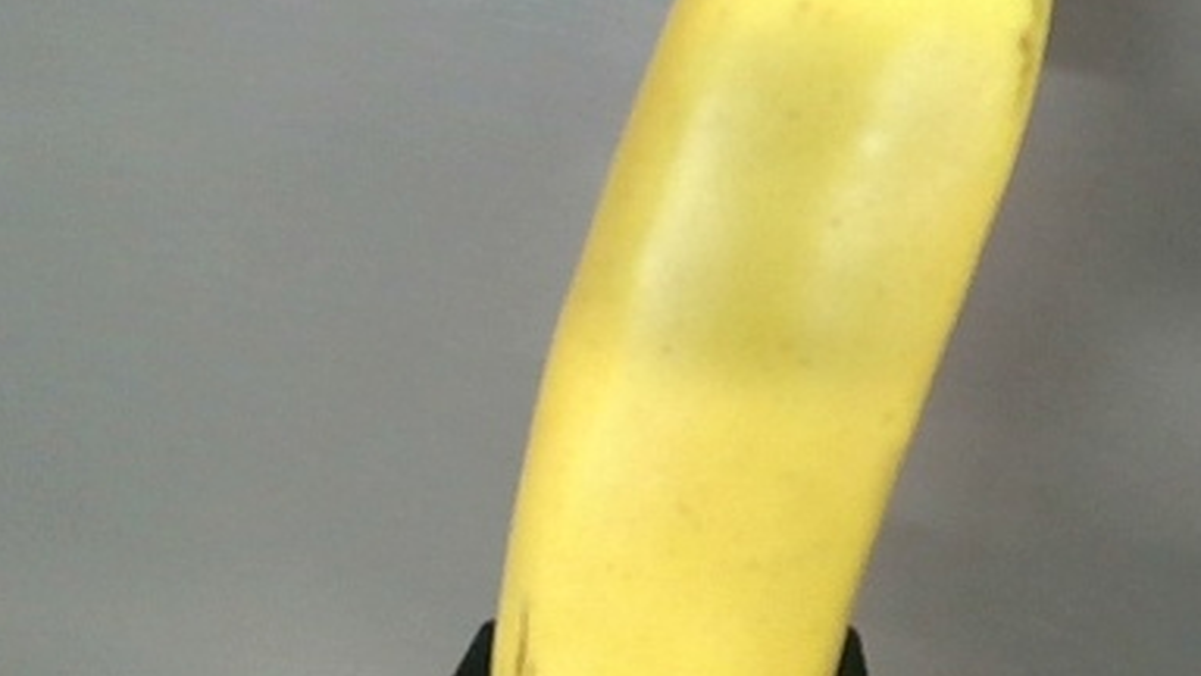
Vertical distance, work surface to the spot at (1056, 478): 0.000 m.
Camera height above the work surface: 0.216 m.
